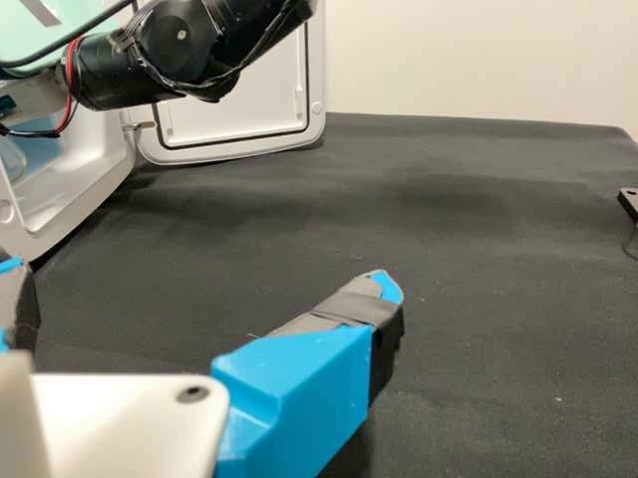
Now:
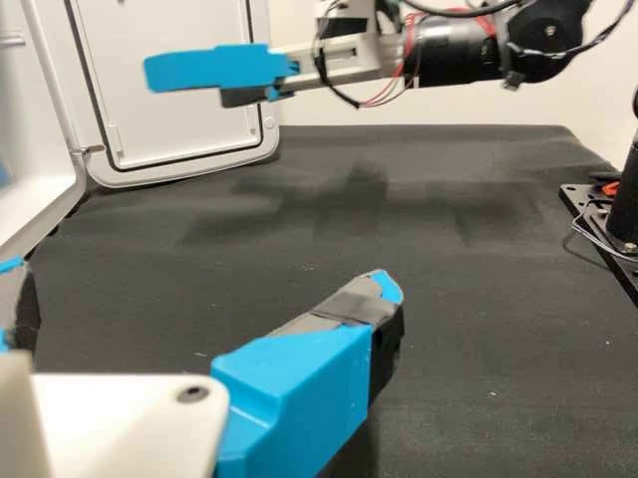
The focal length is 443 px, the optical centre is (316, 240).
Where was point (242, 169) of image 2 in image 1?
[287, 153]
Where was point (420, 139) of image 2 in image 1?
[468, 133]
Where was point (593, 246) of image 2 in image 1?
out of view
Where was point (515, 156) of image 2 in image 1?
[570, 156]
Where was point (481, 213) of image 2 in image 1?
[533, 212]
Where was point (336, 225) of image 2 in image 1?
[380, 215]
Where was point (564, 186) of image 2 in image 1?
[624, 190]
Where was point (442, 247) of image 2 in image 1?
[490, 244]
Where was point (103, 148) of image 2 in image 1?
[153, 125]
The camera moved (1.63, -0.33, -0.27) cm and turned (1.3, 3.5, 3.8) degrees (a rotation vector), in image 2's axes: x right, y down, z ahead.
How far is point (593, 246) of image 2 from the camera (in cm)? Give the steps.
Match in image 1: out of view, so can't triangulate
Depth by eye: about 42.8 cm
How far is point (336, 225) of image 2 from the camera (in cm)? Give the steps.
Match in image 1: (380, 215)
Lens distortion: small
Without the rotation = (380, 215) rotated by (-1.3, -3.5, -3.8) degrees = (351, 222)
Parallax in x = 351 - 336 = 15 px
Pixels from centre = 351 - 316 = 35 px
Depth = (focal length * move right - pixels from centre * move ahead) / parallax = (443 * 1.63 - 35 * (-0.27)) / 15 = (722.09 - (-9.45)) / 15 = 731.54 / 15 = 48.8 cm
